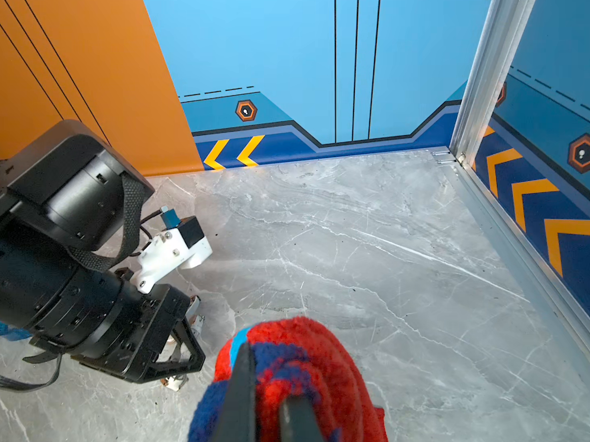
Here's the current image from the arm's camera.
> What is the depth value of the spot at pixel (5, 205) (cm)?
13.6
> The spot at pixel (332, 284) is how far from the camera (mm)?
388
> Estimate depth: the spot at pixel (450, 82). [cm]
53.4
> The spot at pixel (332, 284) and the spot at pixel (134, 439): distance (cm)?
27.9
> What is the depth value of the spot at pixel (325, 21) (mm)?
458
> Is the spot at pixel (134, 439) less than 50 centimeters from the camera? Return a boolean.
True
